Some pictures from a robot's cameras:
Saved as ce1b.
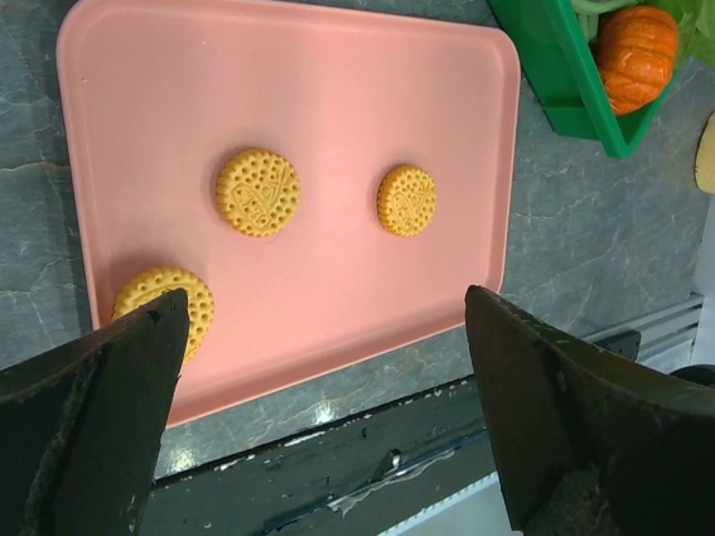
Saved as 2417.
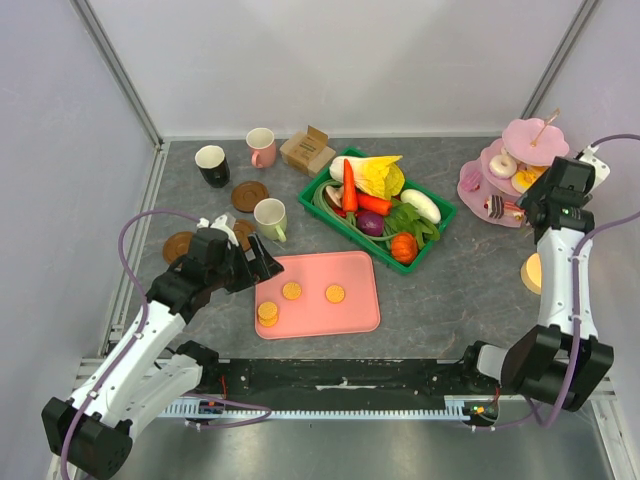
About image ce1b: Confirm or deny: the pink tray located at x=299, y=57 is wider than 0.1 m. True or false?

true

